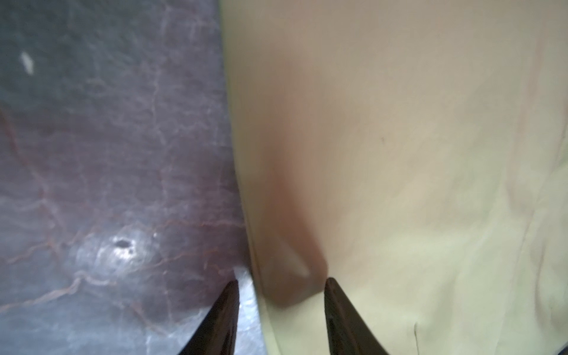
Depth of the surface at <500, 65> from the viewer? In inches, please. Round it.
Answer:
About 4 in
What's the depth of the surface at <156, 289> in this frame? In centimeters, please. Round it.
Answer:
About 9 cm
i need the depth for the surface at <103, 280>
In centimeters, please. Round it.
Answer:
About 8 cm
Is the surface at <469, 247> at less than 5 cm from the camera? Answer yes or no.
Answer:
No
